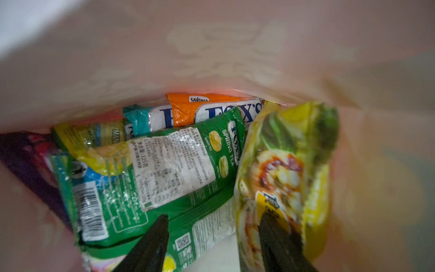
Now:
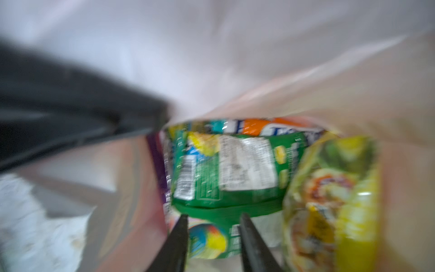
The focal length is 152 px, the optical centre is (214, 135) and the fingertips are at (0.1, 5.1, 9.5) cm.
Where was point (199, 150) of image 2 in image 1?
[99, 172]
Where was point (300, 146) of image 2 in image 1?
[237, 124]
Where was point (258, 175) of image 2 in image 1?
[194, 173]
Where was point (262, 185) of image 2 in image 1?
[200, 183]
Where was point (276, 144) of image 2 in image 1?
[209, 129]
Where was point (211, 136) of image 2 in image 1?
[116, 147]
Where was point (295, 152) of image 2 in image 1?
[232, 132]
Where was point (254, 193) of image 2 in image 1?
[192, 196]
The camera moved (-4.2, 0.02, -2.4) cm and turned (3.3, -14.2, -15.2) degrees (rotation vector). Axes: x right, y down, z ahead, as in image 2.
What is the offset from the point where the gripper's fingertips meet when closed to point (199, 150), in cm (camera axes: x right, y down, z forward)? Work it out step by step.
Same point in image 1: (99, 172)
Lens distortion: small
Corrected for the turn = (99, 172) rotated by (-3.3, 14.2, 15.2) degrees = (143, 152)
Disparity in x = 143 - 199 = -56 px
Pixels from centre = 143 - 214 = -71 px
Depth = (focal length × move right - pixels from centre × move ahead) / disparity = (152 × (-4.2) - (-71) × (-2.4)) / (-56) = (-638.4 - 170.4) / (-56) = -808.8 / (-56) = 14.4 cm
Right of the camera = (x - centre x) × depth / focal length = (199 - 214) × 14.4 / 152 = -1.4 cm
Down from the camera = (y - centre y) × depth / focal length = (150 - 135) × 14.4 / 152 = 1.4 cm
Offset = (right, down, depth) - fingertips = (-1.4, 1.4, 14.4) - (0.1, 5.1, 9.5) = (-1.5, -3.7, 4.9) cm
Would the fingertips close on that exact spot? no
